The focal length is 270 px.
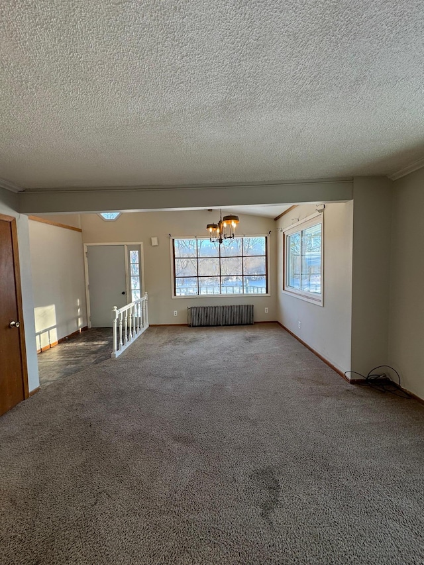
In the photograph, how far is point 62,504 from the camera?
5.41ft

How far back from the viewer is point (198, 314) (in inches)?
255

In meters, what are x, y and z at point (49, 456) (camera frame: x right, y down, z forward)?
(-1.28, 1.37, 2.08)

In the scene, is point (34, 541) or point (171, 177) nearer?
point (34, 541)

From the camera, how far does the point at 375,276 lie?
10.4 ft

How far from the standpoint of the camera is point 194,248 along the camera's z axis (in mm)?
6625

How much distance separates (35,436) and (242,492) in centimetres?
187

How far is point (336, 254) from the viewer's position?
3.59 m

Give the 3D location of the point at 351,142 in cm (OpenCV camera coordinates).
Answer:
(114, -115, 216)

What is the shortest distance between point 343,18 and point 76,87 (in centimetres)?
125

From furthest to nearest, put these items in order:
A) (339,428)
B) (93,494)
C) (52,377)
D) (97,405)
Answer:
1. (52,377)
2. (97,405)
3. (339,428)
4. (93,494)

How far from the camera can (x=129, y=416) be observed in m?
2.61

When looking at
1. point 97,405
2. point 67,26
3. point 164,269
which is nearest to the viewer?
point 67,26

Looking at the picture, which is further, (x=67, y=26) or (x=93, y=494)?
(x=93, y=494)

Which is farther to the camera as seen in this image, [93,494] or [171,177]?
[171,177]

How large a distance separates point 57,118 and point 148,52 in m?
0.87

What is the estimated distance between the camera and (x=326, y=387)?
3141mm

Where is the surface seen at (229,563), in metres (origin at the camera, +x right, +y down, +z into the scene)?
(0.09, 1.37, 1.30)

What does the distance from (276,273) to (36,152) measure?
5391 mm

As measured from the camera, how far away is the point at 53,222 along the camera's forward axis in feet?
17.6

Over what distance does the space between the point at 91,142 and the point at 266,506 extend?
2.76 m

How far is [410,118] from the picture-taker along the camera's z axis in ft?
5.93

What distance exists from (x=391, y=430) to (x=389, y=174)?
2.64m
